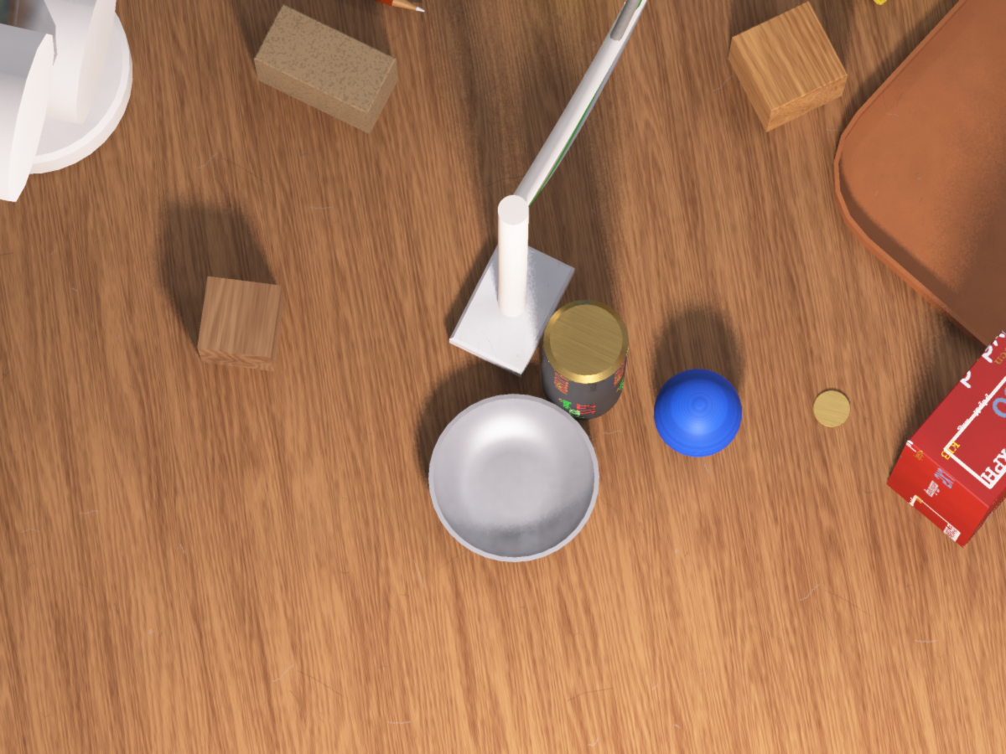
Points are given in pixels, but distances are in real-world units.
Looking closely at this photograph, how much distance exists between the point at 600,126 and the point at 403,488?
0.273 m

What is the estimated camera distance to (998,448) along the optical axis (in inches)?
109.55

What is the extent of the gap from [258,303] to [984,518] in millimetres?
482

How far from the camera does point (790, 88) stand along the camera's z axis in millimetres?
2932

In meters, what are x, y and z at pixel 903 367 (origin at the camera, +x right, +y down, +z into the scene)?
(0.260, -0.006, 2.954)

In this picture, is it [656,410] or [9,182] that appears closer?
[9,182]

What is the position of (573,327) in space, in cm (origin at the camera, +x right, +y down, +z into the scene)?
(4.4, -3.1, 282.2)

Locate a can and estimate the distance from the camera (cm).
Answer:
(584, 358), 281.8 cm

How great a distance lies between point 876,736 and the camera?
290.8 cm

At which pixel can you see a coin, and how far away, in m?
(832, 409), 2.946 m

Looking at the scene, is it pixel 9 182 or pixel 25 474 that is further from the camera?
pixel 25 474

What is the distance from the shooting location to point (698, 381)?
289.9 cm

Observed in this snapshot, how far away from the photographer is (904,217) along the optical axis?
2.970 metres

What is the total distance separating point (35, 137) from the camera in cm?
270.8

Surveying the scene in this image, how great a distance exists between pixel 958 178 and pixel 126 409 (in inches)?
22.16

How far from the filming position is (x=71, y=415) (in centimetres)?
294.7

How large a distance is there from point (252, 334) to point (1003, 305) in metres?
0.488

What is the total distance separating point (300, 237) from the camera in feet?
9.745
